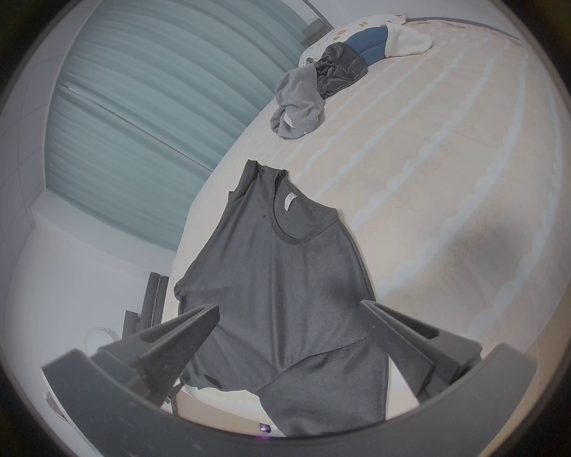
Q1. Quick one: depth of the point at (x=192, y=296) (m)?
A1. 0.415 m

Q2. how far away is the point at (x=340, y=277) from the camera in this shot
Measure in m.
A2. 0.148 m

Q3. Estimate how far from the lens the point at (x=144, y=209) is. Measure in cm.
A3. 160.1 cm

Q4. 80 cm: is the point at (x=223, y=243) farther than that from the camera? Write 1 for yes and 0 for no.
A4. 0

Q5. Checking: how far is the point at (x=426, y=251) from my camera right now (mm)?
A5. 104 mm

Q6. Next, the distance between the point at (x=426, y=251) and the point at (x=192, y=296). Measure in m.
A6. 0.551 m

